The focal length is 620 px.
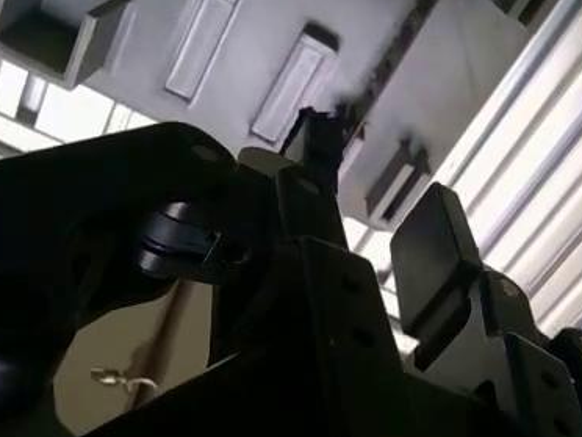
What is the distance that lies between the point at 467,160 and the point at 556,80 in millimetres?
56

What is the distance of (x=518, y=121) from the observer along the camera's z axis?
289mm

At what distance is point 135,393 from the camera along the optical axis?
1.679 feet

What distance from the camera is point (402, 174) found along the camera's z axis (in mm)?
278

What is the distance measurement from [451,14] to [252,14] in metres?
0.085

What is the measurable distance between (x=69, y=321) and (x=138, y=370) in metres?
0.484

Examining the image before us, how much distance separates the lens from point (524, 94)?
283 millimetres

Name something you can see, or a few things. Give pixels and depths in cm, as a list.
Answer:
- ram (402, 30): 26.4 cm

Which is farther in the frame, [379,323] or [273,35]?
[273,35]

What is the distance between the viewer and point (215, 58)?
0.277 m

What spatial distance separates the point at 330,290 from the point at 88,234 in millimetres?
34

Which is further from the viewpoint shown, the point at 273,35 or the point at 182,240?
the point at 273,35

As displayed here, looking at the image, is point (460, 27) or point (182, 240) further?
point (460, 27)

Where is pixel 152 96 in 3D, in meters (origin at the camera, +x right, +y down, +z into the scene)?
(-0.062, -0.056, 0.288)

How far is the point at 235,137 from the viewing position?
11.60 inches

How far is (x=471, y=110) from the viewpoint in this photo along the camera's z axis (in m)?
0.281

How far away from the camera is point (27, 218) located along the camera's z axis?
3.16 inches

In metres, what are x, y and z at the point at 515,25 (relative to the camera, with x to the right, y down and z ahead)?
(0.098, -0.084, 0.259)
